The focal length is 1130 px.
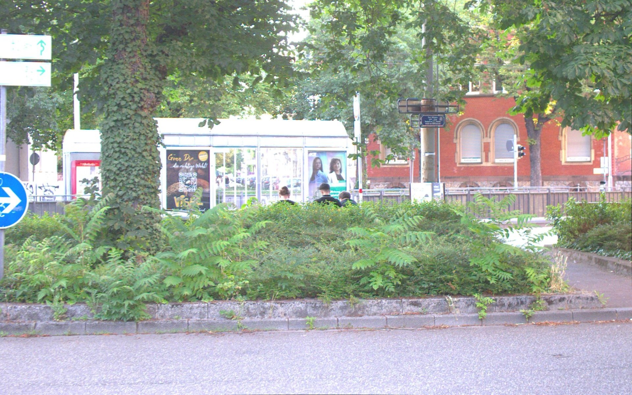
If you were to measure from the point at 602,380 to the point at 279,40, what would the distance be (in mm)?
8639

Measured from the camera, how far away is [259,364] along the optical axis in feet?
30.4

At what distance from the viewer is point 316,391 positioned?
803 cm

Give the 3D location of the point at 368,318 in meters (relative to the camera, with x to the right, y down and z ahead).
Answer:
(0.56, 1.27, 11.59)

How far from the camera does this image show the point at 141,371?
29.6ft

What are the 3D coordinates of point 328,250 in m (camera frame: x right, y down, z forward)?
(0.17, 0.66, 13.34)

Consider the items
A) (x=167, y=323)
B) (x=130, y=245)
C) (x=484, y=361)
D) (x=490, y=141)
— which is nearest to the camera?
(x=484, y=361)

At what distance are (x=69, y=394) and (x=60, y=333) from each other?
3.46m

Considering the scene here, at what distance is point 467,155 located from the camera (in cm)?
6701

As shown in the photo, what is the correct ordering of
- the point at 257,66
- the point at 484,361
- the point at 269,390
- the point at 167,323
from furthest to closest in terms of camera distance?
the point at 257,66 → the point at 167,323 → the point at 484,361 → the point at 269,390

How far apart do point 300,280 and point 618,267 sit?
20.9 ft

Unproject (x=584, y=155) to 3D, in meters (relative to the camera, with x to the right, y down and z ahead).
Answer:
(15.33, -2.16, 63.88)

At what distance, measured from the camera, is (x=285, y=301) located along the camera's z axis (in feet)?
38.6

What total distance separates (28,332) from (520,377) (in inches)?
205

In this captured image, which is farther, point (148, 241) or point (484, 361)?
point (148, 241)

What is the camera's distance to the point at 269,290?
469 inches

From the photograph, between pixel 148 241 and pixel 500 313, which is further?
pixel 148 241

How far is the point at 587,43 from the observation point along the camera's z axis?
16977 millimetres

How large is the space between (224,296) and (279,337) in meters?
1.25

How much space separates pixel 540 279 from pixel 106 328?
15.1 feet

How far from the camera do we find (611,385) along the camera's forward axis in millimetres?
8110

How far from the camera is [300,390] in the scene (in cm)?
803
